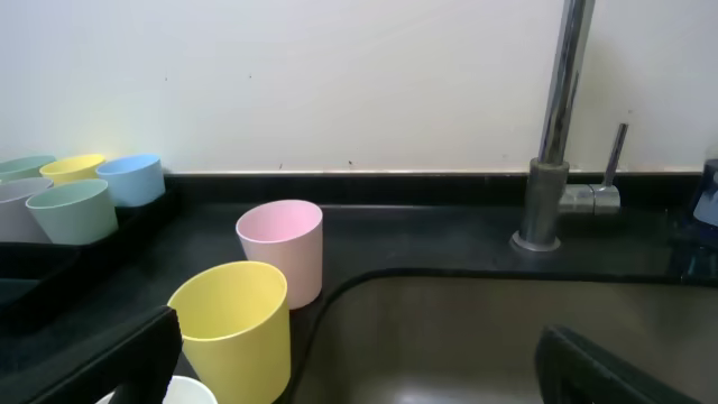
If the faucet were pushed toward the right edge of the photo, would it get horizontally farther from the yellow cup @ (228, 303)?
Answer: yes
Relative to the gripper, which way, right or left in the camera view, is the faucet's sideways misalignment?
Answer: right
Rejecting the object shown higher in the frame, which of the pink cup @ (281, 226) or the yellow cup @ (228, 303) would be chosen?
Answer: the yellow cup
